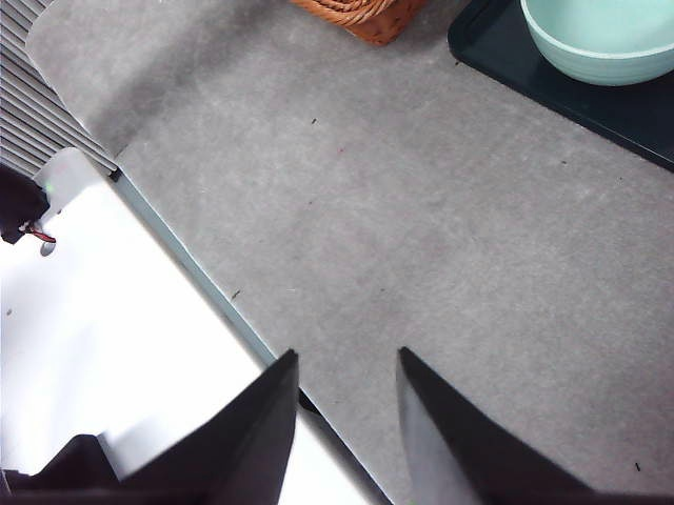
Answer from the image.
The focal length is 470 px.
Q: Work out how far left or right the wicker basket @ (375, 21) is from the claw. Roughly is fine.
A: It comes to 0.02 metres right.
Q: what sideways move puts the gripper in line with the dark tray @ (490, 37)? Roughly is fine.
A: For the dark tray: 0.11 metres right.
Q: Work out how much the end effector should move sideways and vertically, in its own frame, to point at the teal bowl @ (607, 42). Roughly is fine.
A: Go 0.18 metres right and 0.09 metres up.
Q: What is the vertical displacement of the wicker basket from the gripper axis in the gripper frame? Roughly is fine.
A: Offset is 0.10 metres up.
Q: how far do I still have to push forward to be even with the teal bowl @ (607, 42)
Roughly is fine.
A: Something like 0.25 metres.
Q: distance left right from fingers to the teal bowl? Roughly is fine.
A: Maybe 0.18 metres right.
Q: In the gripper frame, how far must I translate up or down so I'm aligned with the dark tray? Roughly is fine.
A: Move 0.09 metres up.
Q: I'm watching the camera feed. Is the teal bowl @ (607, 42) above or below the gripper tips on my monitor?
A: In the picture, the teal bowl @ (607, 42) is above the gripper tips.
